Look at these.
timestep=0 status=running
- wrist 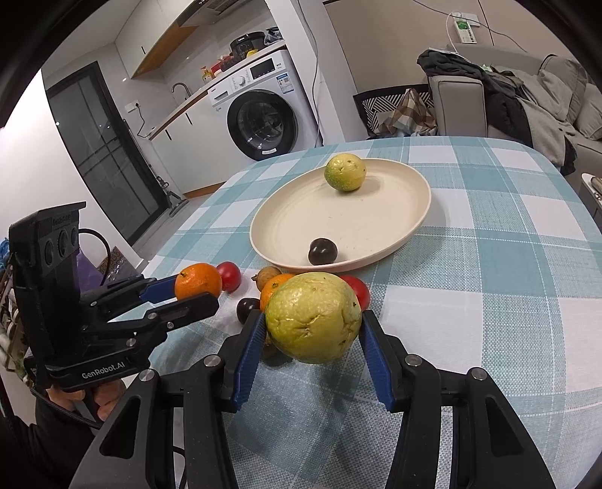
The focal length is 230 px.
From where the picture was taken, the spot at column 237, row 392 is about 67 mm away.
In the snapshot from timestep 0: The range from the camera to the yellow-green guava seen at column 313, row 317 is 98 mm.
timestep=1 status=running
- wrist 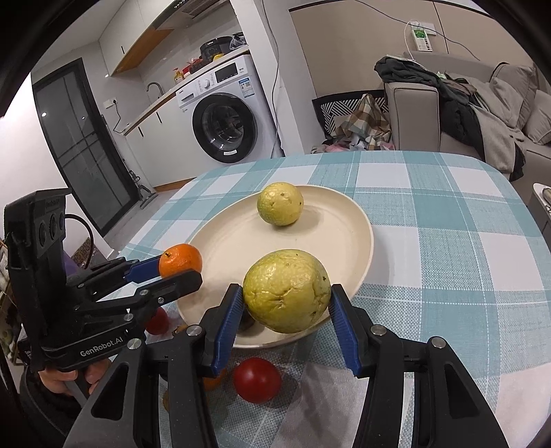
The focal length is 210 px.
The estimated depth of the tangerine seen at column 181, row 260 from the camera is 155 mm.
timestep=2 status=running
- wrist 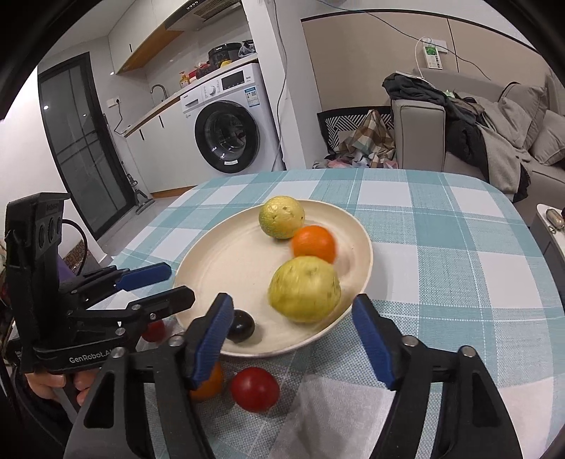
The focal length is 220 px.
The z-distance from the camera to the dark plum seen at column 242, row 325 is 150 mm.
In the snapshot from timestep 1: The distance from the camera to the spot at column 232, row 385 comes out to 127 mm.
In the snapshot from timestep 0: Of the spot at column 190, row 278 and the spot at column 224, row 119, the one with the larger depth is the spot at column 224, row 119.
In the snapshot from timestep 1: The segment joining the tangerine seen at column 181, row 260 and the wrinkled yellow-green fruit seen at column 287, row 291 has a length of 103 mm.
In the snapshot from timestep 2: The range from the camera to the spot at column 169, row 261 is 278 mm.
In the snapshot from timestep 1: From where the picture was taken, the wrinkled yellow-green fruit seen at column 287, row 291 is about 97 mm away.
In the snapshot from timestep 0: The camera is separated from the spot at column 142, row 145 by 1645 mm.
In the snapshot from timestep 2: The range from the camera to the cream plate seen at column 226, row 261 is 241 mm.
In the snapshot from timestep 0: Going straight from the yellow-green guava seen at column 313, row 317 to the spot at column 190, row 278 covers 106 mm.
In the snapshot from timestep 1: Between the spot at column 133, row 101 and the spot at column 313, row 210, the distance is 2677 mm.
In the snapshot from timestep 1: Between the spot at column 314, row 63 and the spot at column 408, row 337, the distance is 1654 mm.
